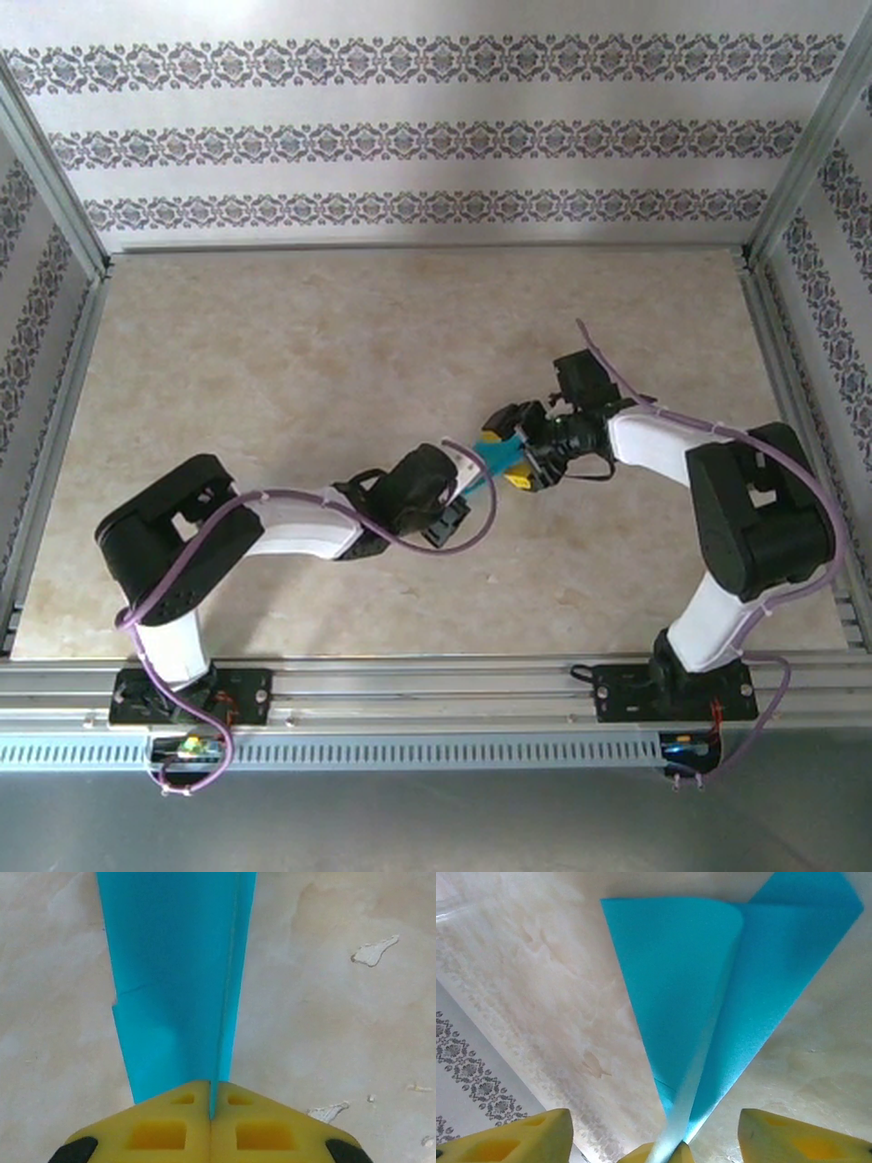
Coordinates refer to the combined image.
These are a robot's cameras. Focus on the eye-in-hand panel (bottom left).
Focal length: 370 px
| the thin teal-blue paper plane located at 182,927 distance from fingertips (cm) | 5.4 |
